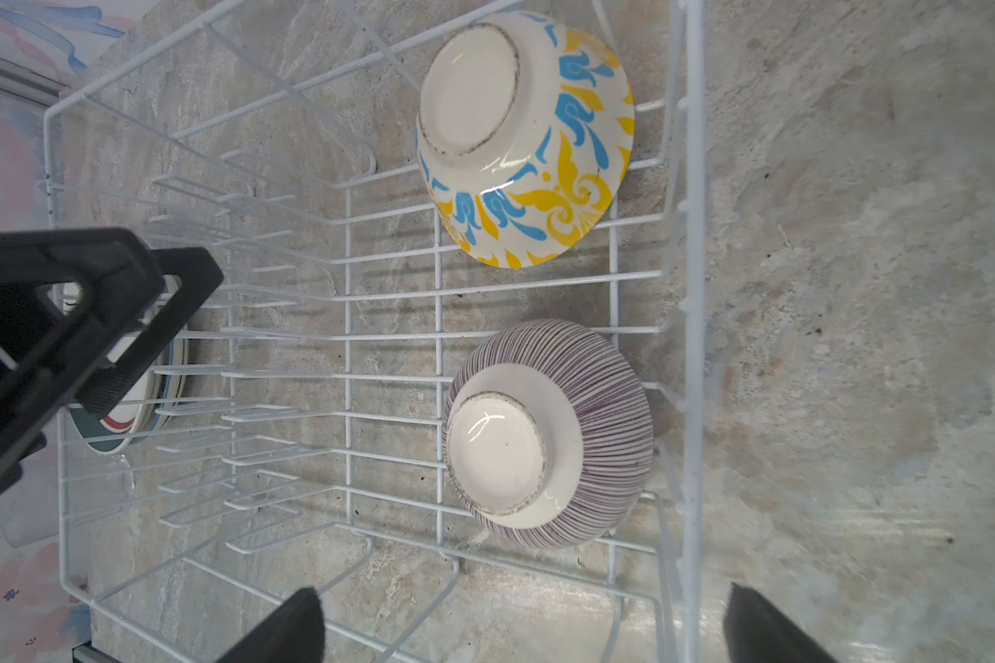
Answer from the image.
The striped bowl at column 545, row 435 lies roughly 8.3 cm from the fingertips.
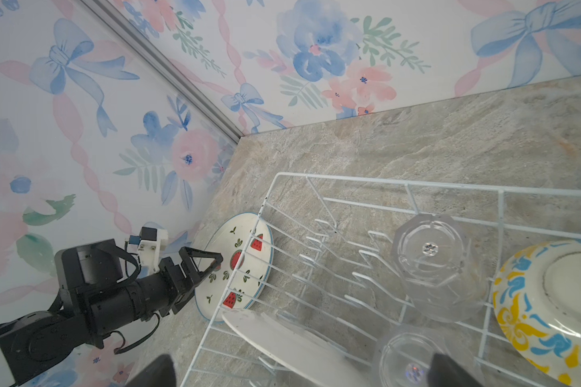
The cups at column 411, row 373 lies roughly 15.7 cm from the fingertips.
